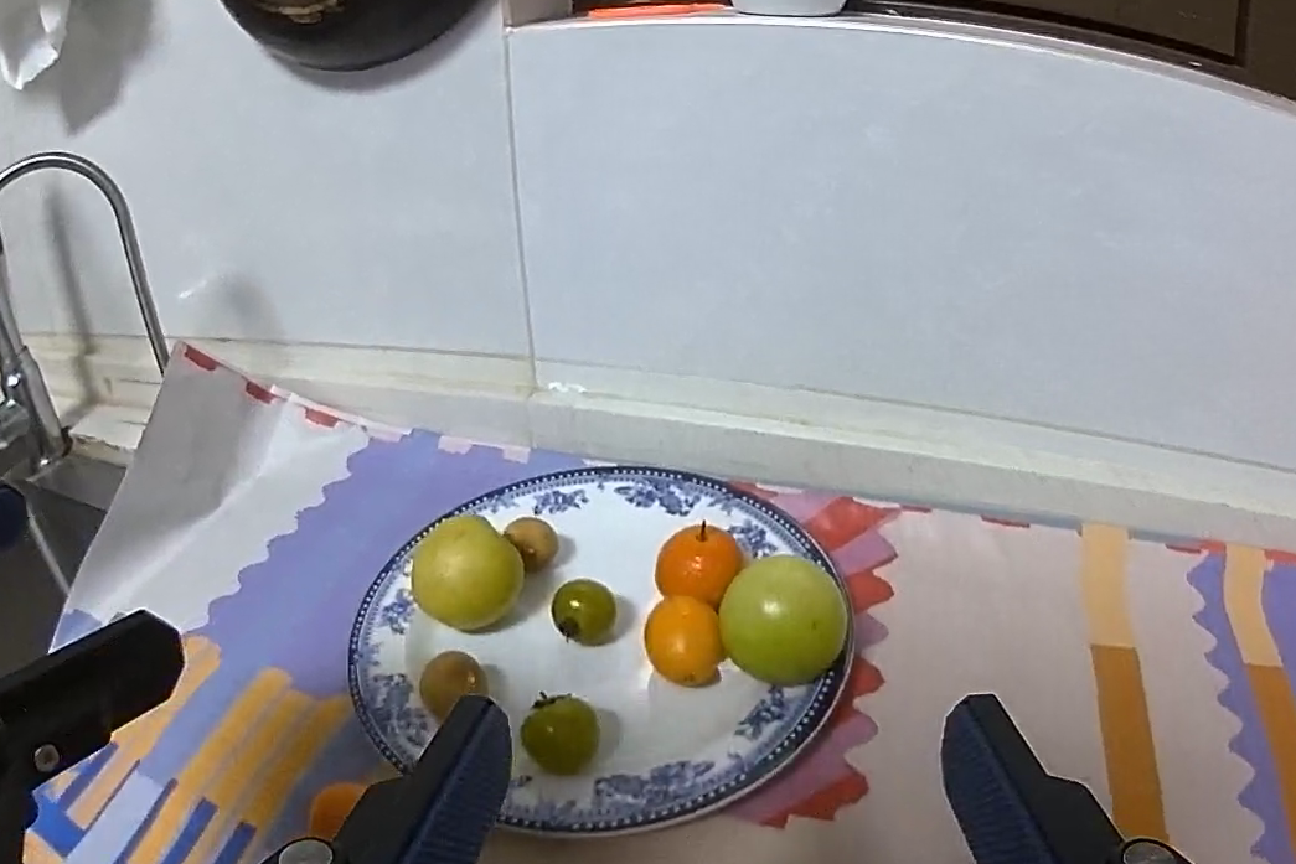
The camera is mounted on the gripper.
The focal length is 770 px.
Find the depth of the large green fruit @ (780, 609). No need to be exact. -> Somewhere near 11 in.
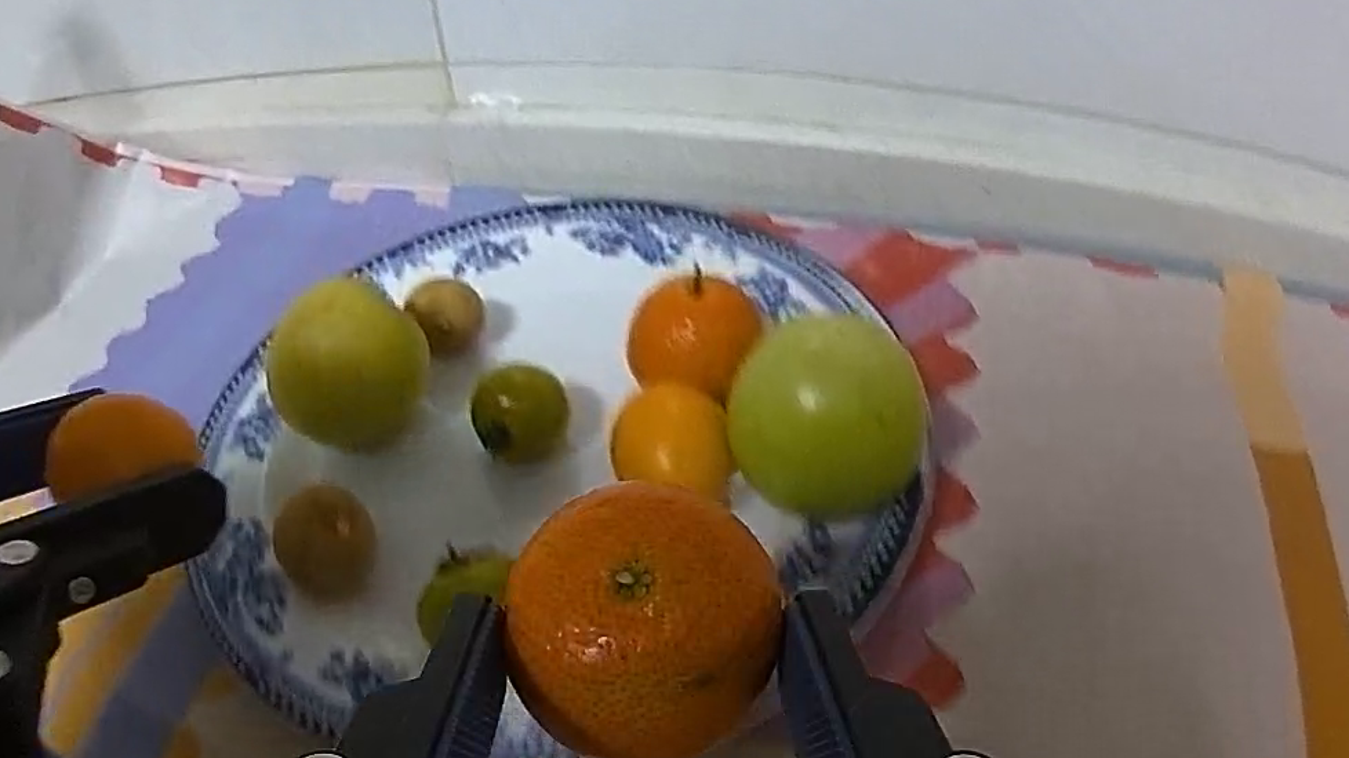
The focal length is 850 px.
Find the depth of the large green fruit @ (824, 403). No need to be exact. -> Somewhere near 7 in.
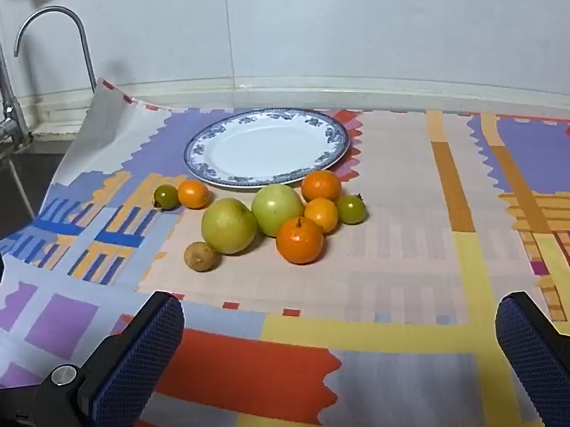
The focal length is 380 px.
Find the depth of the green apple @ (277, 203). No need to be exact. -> Somewhere near 13 in.
